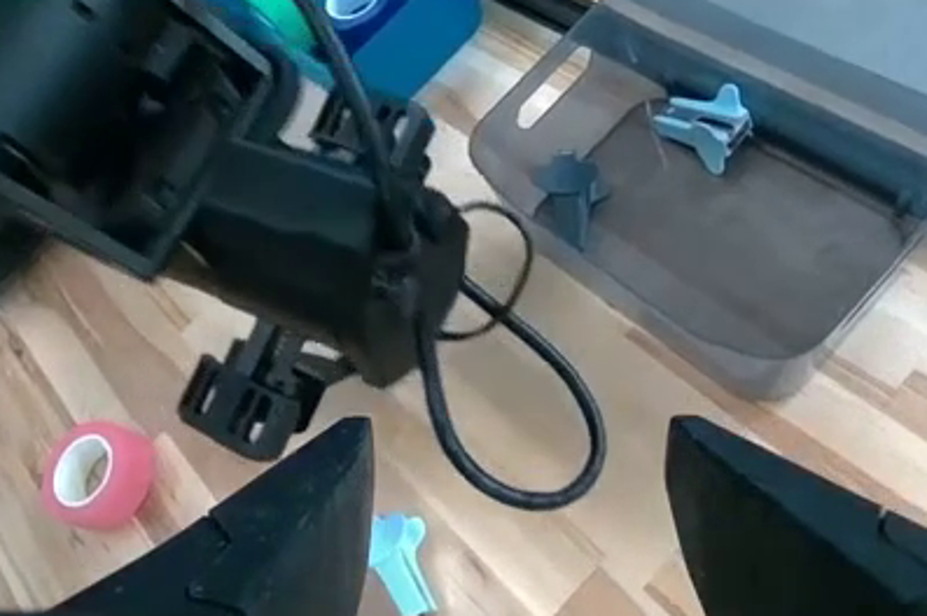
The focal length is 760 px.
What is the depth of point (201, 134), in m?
0.220
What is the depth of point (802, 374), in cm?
32.8
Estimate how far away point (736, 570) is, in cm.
8.5
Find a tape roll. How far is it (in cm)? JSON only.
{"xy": [101, 465], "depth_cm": 46.9}
